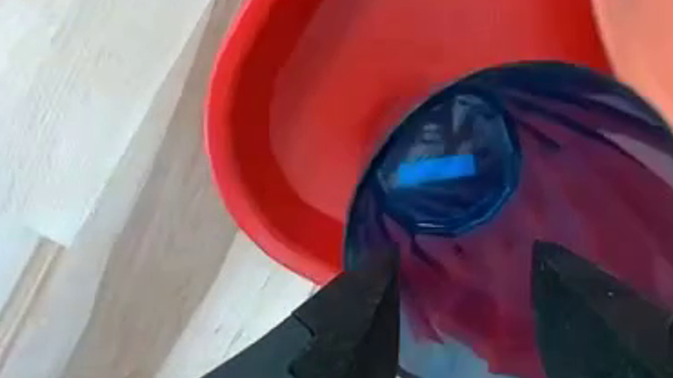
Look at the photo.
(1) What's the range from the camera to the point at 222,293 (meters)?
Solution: 0.266 meters
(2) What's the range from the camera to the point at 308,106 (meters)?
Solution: 0.244 meters
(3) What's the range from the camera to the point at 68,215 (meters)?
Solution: 0.256 meters
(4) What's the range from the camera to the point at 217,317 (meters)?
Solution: 0.269 meters
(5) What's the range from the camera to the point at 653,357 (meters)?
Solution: 0.061 meters
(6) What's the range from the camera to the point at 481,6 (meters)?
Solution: 0.235 meters
